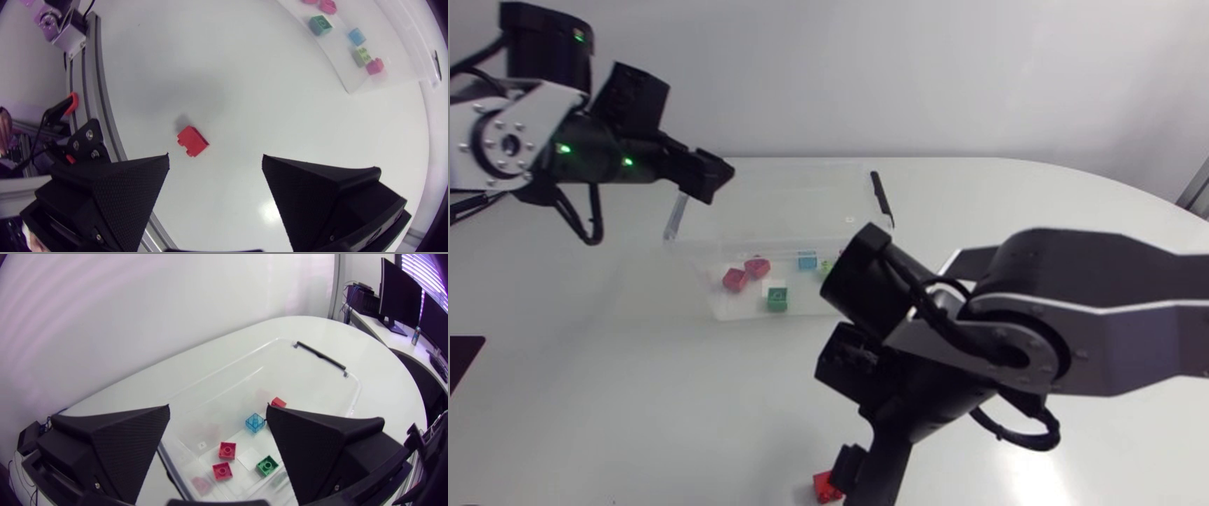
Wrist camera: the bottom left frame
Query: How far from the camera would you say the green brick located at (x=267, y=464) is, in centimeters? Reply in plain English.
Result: The z-distance from the camera to the green brick located at (x=267, y=464) is 24.9cm.
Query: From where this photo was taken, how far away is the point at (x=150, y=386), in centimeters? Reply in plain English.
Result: In this image, the depth of the point at (x=150, y=386) is roughly 48.2cm.
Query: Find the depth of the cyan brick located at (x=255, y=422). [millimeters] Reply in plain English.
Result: The distance from the camera to the cyan brick located at (x=255, y=422) is 333mm.
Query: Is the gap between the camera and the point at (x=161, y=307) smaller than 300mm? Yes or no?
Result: no
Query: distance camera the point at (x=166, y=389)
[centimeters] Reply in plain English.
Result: The camera is separated from the point at (x=166, y=389) by 46.7cm.
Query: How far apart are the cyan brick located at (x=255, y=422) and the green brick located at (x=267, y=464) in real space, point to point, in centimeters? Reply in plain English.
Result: The real-world distance between the cyan brick located at (x=255, y=422) and the green brick located at (x=267, y=464) is approximately 10.4cm.
